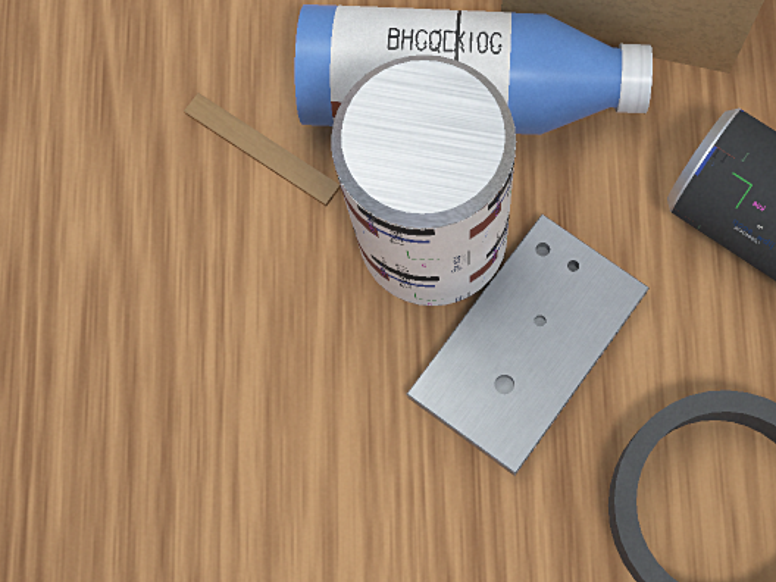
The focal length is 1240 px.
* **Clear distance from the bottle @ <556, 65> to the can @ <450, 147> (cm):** 1 cm
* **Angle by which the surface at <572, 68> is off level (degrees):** 28 degrees
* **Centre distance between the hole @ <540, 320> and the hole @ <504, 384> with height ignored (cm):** 3 cm
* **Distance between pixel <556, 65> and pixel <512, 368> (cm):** 13 cm
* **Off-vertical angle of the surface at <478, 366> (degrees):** 90 degrees
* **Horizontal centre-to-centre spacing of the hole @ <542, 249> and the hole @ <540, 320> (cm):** 3 cm
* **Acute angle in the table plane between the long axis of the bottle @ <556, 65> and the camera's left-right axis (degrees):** 4 degrees
